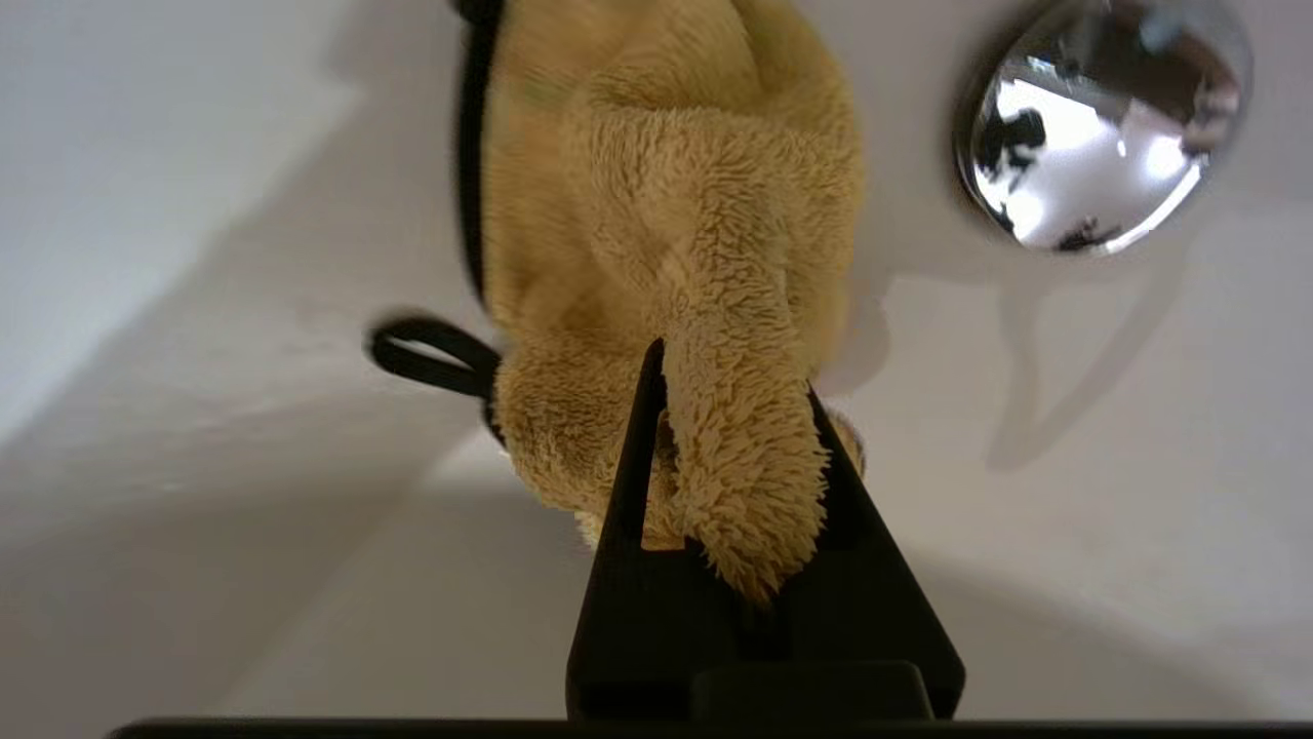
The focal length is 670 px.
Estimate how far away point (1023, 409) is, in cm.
24.1
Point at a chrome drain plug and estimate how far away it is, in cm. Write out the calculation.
Location: (1103, 124)
Endpoints: (955, 127), (1238, 127)
Span in the image = 1238 - 955 = 283 px
True span ≈ 7.7 cm
Depth = focal length * true span / span in the image = 670 * 7.7 / 283 = 18.2 cm
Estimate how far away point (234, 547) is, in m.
0.231
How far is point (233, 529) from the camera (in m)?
0.228
